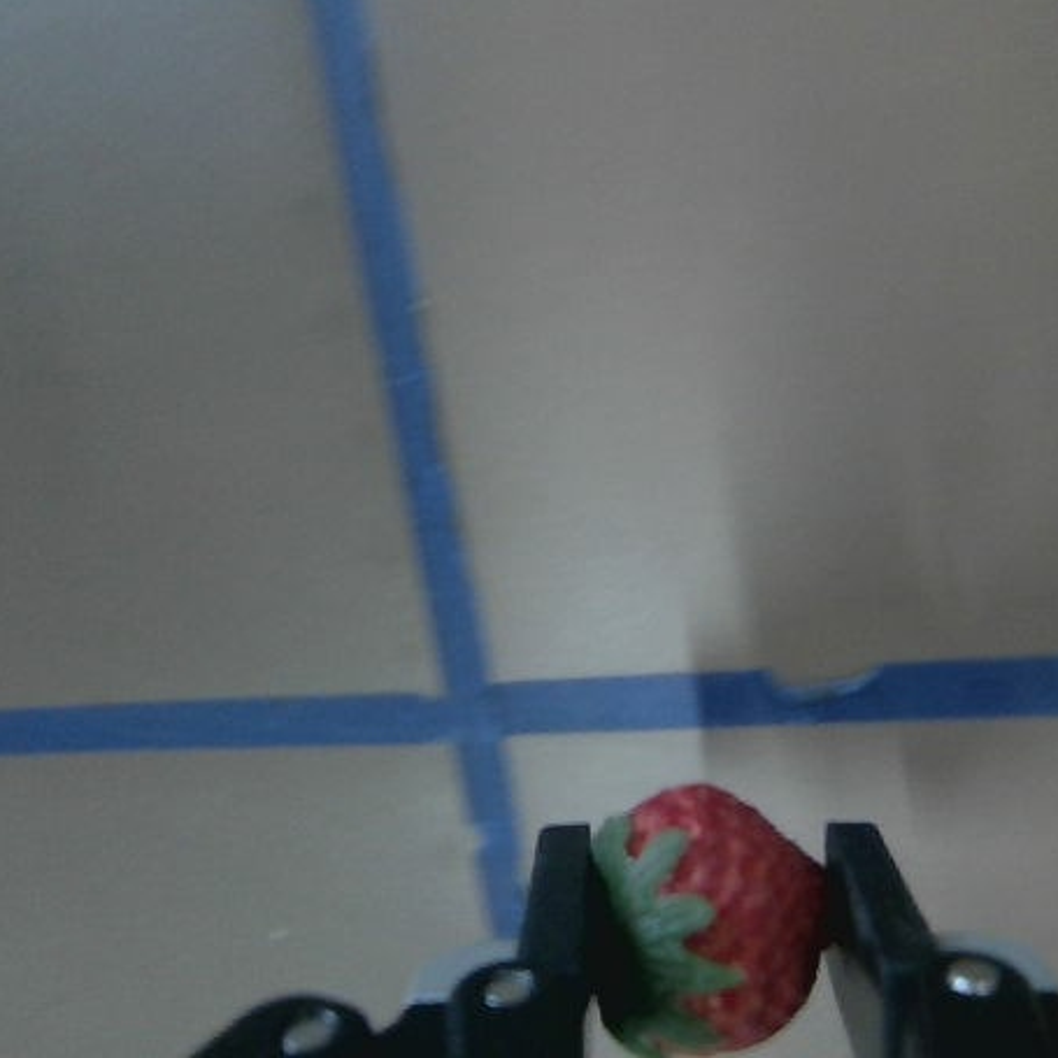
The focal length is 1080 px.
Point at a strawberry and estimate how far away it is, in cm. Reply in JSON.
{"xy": [712, 894], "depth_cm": 13.3}
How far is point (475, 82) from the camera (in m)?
0.169
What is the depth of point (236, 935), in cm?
21.3
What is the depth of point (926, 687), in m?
0.170
